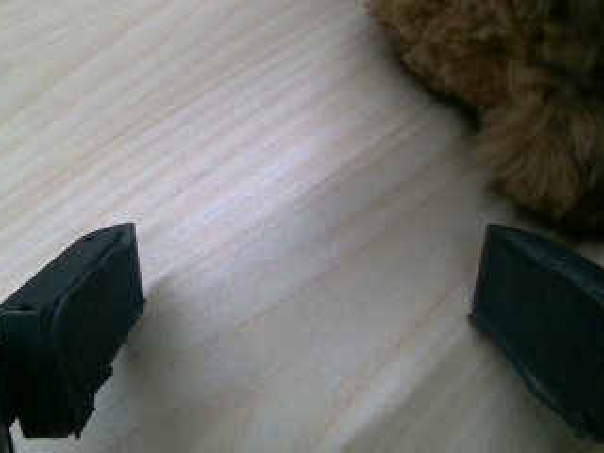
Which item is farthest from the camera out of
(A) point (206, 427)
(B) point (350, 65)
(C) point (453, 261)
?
(B) point (350, 65)

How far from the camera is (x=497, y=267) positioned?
8.6 cm

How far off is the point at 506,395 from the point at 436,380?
0.61 inches

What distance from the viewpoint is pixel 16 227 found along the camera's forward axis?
0.352 feet

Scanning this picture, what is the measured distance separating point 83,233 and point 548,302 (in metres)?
0.108

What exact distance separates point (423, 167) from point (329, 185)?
1.14 inches

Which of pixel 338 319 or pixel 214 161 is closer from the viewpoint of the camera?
pixel 338 319

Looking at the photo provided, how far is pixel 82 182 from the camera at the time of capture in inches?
4.53

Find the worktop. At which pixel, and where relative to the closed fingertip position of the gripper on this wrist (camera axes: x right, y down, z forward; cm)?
(250,189), offset (-1.6, -1.8, 0.3)

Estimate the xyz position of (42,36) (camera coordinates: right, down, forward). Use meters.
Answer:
(-0.096, -0.070, 0.143)

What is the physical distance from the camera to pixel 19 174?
4.54 inches

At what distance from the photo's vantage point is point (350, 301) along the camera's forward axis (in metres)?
0.103

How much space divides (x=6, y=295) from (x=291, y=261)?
7.3 cm

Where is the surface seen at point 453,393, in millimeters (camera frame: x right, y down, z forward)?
(34, 38, 95)

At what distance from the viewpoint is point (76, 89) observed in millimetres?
132

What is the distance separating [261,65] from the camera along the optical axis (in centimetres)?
14.1

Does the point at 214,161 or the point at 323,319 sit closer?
the point at 323,319

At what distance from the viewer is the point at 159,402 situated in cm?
9.0
